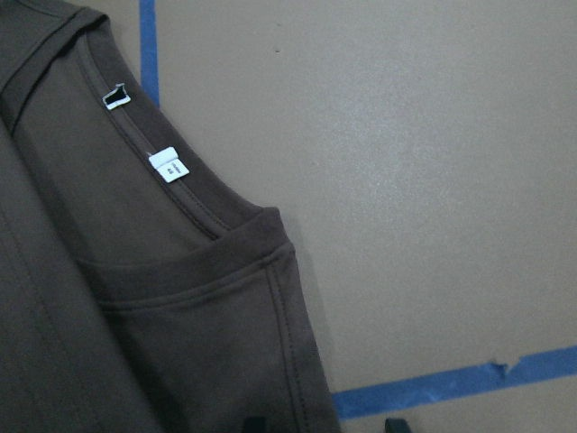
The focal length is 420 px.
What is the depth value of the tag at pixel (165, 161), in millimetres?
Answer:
208 mm
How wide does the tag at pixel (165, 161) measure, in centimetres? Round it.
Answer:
1 cm
